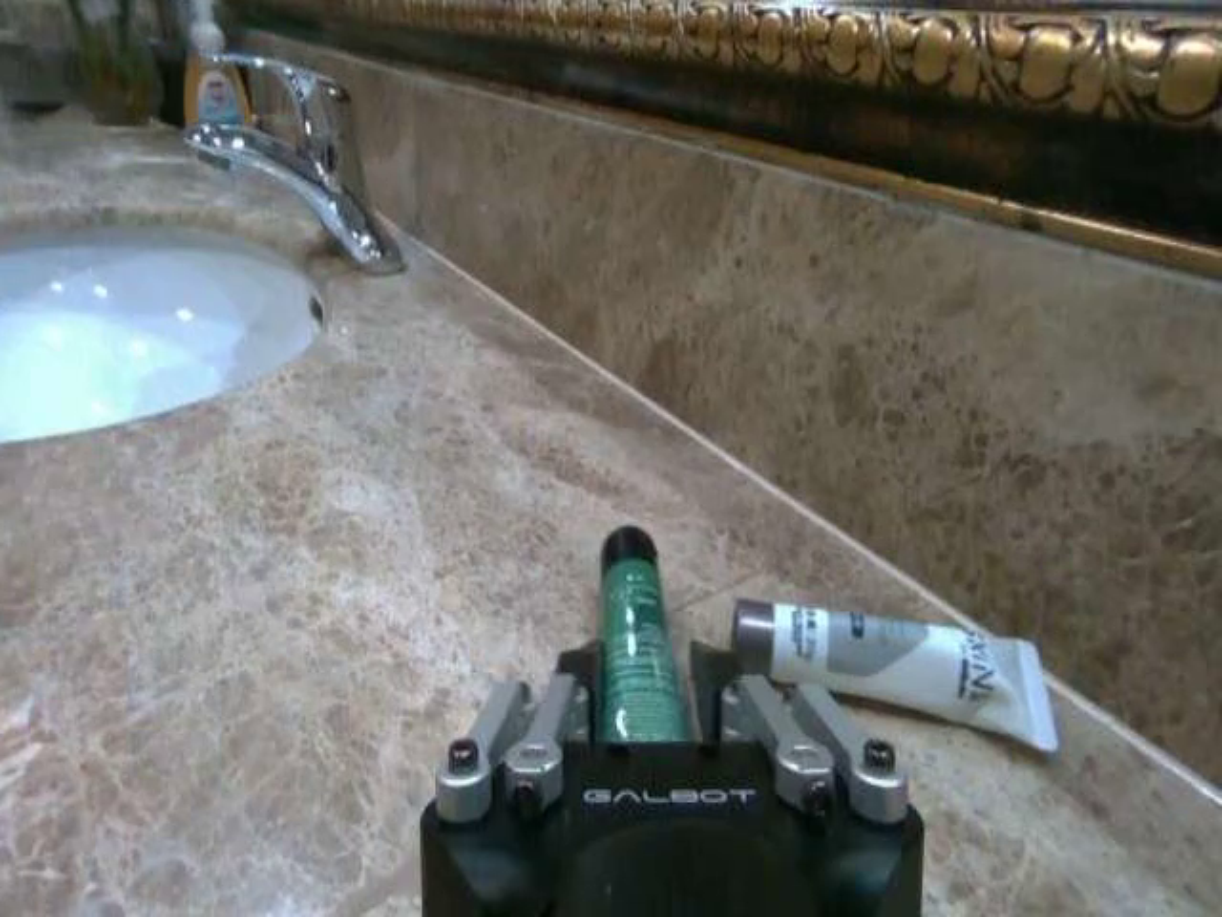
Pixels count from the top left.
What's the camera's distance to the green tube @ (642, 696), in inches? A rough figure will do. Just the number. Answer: 8
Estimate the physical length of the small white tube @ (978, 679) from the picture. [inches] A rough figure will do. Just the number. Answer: 4
